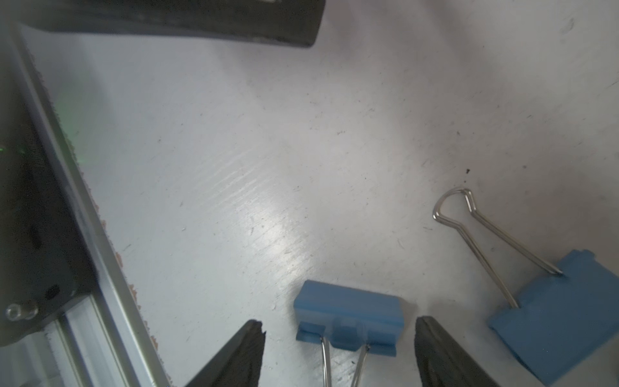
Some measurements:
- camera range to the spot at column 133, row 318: 0.13 meters
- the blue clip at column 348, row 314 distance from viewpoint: 0.10 meters
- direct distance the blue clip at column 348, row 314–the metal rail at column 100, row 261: 0.15 meters
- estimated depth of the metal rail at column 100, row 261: 0.13 meters
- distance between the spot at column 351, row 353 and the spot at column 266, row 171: 0.10 meters
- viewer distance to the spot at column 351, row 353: 0.11 meters
